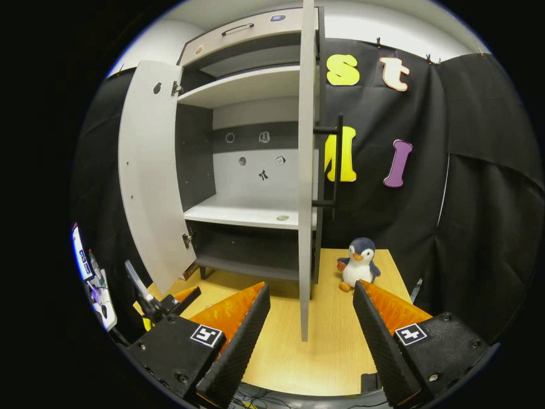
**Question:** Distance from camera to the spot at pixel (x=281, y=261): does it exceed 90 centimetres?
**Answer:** No

